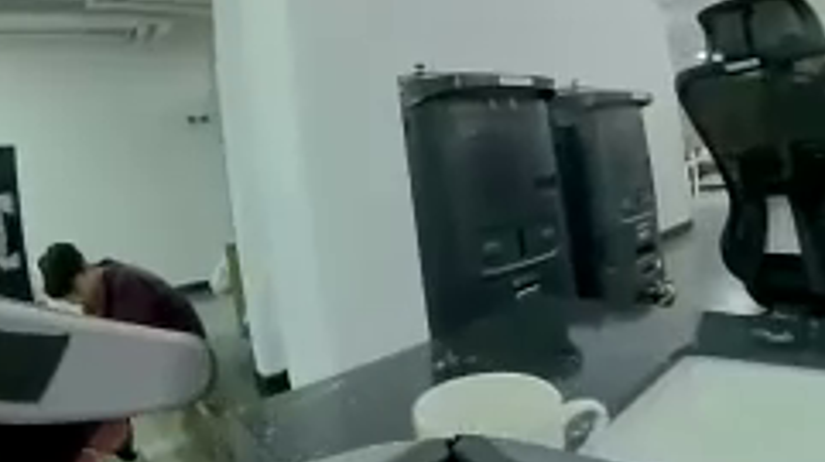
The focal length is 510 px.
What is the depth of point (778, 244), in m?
1.220
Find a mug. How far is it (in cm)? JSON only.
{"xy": [515, 408], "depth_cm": 27.1}
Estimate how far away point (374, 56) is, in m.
1.008
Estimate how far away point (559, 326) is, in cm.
63.0
